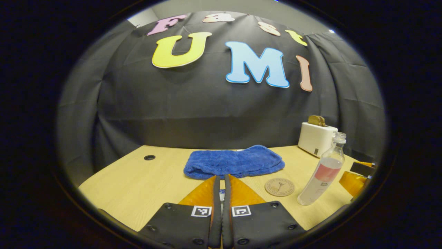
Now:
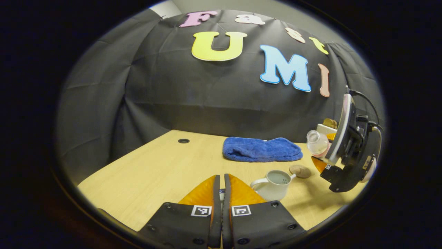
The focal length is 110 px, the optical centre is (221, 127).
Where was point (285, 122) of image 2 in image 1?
[262, 125]
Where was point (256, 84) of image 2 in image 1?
[222, 87]
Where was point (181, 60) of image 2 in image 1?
[142, 71]
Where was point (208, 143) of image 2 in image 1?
[173, 159]
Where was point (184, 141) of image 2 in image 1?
[150, 158]
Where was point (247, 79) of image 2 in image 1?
[212, 81]
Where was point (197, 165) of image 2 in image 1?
[155, 186]
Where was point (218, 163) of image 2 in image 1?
[178, 182]
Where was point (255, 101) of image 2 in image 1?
[223, 106]
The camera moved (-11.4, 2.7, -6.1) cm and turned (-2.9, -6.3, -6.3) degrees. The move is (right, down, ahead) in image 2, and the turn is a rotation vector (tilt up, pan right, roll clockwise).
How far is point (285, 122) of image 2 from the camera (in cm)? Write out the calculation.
In image 1: (262, 125)
Lens distortion: too large to triangulate
Depth by eye ~ 62.0 cm
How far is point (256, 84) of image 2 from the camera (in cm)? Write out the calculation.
In image 1: (222, 87)
Lens distortion: too large to triangulate
Depth by eye ~ 57.0 cm
